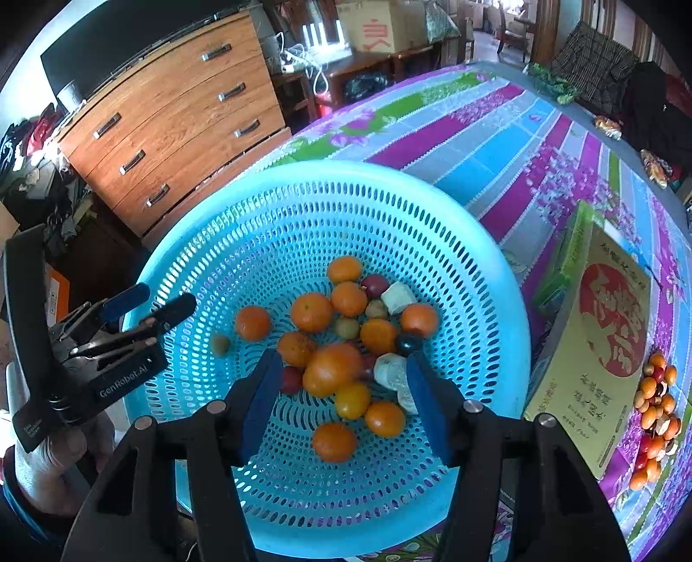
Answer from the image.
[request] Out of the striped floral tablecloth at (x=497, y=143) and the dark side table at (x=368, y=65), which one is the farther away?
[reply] The dark side table
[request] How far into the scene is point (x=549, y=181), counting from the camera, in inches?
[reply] 14.4 in
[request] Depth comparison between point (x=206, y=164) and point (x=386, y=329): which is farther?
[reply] Point (x=206, y=164)
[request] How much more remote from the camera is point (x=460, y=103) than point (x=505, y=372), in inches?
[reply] 13.0 in
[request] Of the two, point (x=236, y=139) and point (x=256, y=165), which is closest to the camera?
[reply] Point (x=256, y=165)
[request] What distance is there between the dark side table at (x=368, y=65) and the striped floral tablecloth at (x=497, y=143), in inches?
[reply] 35.7 in
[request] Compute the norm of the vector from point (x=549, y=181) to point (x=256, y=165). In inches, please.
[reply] 21.7 in
